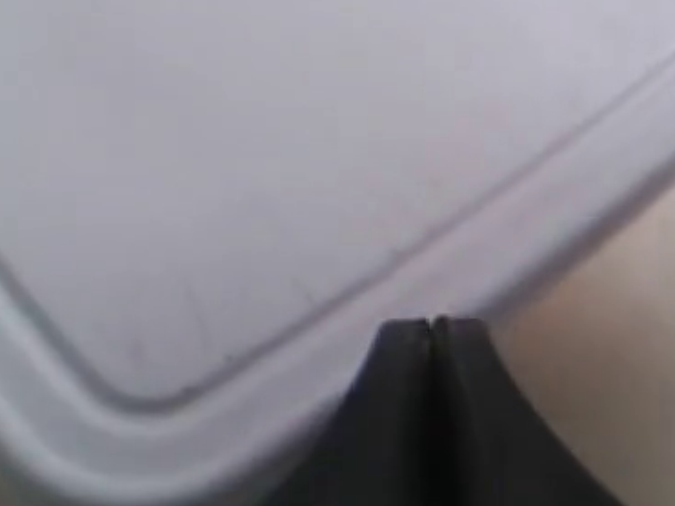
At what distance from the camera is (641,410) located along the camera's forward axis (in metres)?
0.194

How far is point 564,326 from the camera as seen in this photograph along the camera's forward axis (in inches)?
7.84

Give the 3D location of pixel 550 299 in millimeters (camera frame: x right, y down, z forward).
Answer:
(48, 11, 202)

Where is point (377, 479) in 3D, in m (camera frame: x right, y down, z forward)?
(0.004, 0.020, 0.081)

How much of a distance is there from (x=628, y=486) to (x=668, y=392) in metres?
0.023

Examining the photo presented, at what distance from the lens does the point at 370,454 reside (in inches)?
3.36

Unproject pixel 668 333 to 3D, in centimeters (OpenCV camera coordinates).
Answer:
(7.5, 1.8, 20.1)

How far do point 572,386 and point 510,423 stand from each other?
110 millimetres

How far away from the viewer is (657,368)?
0.197 metres

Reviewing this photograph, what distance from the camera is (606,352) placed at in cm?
19.8

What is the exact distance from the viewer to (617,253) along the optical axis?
20.7cm

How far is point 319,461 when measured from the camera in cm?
8.5

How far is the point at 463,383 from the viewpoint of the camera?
0.098 meters

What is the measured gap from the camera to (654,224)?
0.211 m
